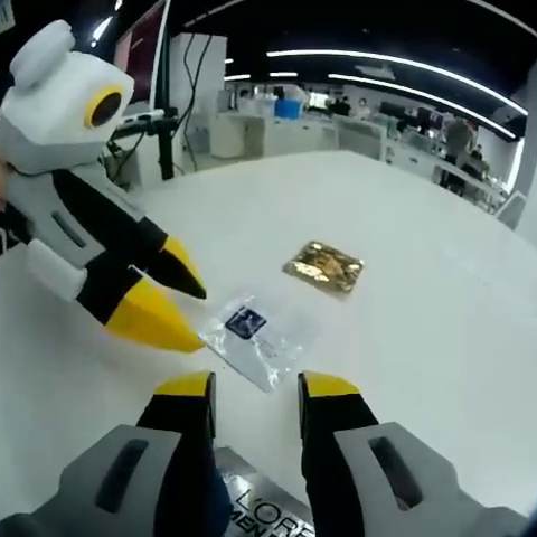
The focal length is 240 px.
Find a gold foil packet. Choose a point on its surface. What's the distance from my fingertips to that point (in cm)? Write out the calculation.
Where the fingertips would meet: at (276, 366), depth ≈ 12.8 cm
Gold foil packet: at (321, 265), depth ≈ 21.8 cm
Ahead = object depth − fingertip depth = 21.8 − 12.8 = 9.0 cm
Right of the fingertips ≈ 4.9 cm
Down from the fingertips ≈ -5.9 cm
Distance = √(ahead² + right² + down²) = √(9.0² + 4.9² + (-5.9)²) = 11.8 cm
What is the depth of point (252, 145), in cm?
301.1
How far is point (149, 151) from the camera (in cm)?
151.7
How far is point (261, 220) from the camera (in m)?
0.284
